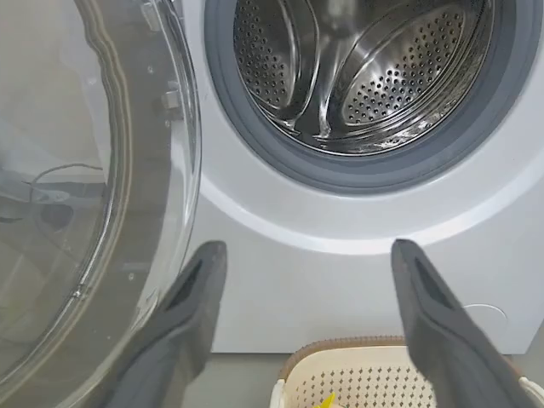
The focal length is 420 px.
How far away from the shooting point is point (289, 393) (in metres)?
0.47

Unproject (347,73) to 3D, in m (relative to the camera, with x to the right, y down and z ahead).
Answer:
(0.143, -0.250, 0.802)

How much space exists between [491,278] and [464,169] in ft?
0.56

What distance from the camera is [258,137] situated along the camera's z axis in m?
0.48

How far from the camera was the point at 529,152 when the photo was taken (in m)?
0.46

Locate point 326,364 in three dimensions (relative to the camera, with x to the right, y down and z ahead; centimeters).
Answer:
(6.6, 20.1, 50.8)

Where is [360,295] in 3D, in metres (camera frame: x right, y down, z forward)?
(0.121, 0.128, 0.567)

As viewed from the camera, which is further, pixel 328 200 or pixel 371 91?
pixel 371 91

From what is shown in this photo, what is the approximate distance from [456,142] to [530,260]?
202 millimetres

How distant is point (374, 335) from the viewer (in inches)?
23.76

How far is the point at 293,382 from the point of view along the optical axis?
480mm

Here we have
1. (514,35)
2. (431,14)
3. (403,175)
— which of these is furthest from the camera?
(431,14)

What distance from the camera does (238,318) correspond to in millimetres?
607

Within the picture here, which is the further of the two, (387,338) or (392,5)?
(392,5)

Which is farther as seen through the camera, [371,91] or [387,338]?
[371,91]

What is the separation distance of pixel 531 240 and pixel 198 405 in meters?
0.52

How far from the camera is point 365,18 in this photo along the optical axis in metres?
0.75

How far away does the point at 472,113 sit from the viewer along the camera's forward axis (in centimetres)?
45.6

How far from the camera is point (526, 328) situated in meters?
0.58

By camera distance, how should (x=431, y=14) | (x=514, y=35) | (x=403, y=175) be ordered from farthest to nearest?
(x=431, y=14)
(x=403, y=175)
(x=514, y=35)

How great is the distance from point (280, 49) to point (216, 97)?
0.38 metres

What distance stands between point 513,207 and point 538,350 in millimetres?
348

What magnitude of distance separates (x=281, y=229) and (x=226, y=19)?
9.75 inches
